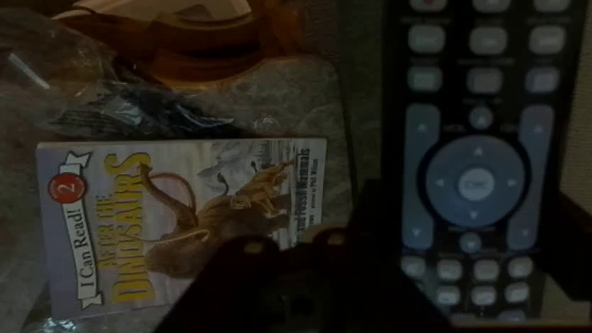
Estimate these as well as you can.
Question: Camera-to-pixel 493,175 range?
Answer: 13.8 cm

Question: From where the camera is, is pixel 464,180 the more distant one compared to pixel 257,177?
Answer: no

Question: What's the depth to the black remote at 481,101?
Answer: 13.1 cm

